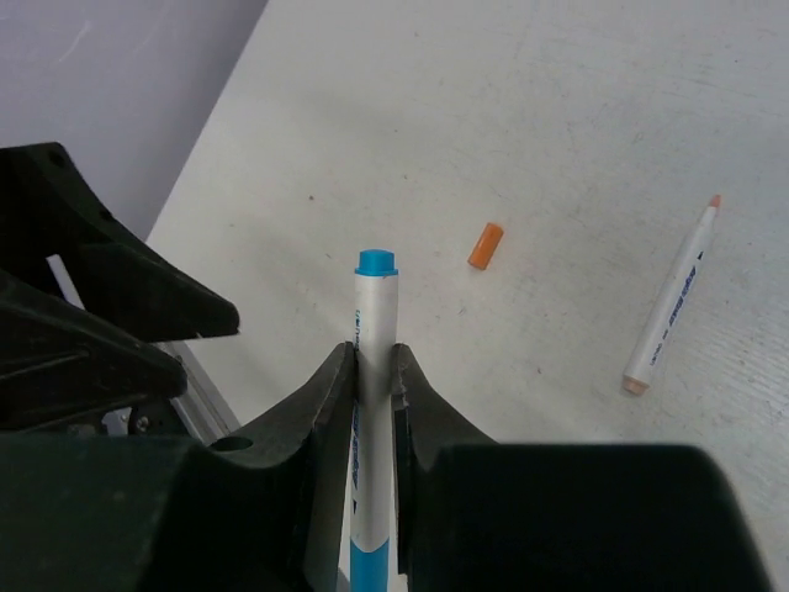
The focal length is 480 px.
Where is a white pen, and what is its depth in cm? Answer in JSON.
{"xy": [674, 290], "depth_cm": 25.5}
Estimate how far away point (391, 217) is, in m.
0.39
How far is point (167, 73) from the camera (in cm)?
58.4
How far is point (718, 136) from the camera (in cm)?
26.2
